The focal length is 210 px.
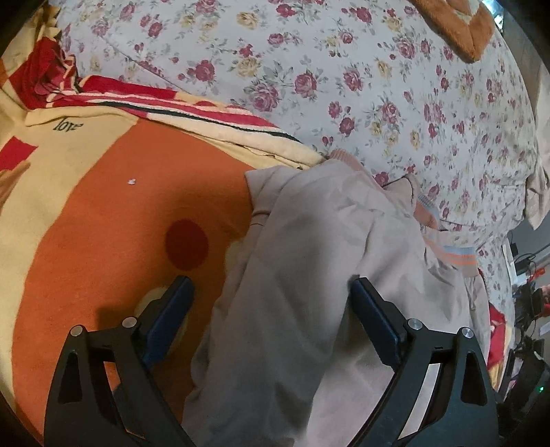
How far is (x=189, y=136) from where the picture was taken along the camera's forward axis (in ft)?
0.580

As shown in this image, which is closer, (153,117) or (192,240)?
(192,240)

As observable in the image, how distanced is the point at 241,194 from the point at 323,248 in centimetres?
9.1

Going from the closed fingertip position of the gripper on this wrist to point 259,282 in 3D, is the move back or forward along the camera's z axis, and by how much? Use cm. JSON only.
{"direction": "back", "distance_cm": 3.8}

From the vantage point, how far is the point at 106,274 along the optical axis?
87 millimetres

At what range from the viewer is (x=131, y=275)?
95 millimetres

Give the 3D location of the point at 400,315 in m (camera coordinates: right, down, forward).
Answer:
(0.054, 0.038, 0.073)

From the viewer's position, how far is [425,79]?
190 millimetres

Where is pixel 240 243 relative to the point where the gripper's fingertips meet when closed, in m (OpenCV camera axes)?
(-0.021, -0.023, 0.010)

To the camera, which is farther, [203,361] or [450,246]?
[450,246]

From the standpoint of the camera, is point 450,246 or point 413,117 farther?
point 450,246

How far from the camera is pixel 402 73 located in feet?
0.612

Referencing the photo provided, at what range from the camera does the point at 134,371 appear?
0.043 meters

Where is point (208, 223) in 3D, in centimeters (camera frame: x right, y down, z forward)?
(-4.3, -0.1, 13.7)

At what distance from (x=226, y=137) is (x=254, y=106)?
0.050 m

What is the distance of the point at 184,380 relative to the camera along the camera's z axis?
0.078m

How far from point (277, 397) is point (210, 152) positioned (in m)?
0.185

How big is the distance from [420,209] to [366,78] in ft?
0.650

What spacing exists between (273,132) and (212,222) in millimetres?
130

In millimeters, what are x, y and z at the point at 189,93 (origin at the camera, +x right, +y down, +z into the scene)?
(-92, -146, 190)

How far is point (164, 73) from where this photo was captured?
0.170 metres

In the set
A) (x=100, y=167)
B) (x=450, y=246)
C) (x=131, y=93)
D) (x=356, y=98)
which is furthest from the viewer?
(x=450, y=246)

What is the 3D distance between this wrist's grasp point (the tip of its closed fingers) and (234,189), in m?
0.078

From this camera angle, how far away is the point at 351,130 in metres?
0.221

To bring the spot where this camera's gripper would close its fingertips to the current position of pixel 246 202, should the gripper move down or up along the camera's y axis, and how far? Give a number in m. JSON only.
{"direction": "up", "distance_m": 0.053}

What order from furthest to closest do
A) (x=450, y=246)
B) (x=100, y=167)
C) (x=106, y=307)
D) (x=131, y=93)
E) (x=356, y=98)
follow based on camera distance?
1. (x=450, y=246)
2. (x=356, y=98)
3. (x=131, y=93)
4. (x=100, y=167)
5. (x=106, y=307)

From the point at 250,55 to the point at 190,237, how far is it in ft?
0.637
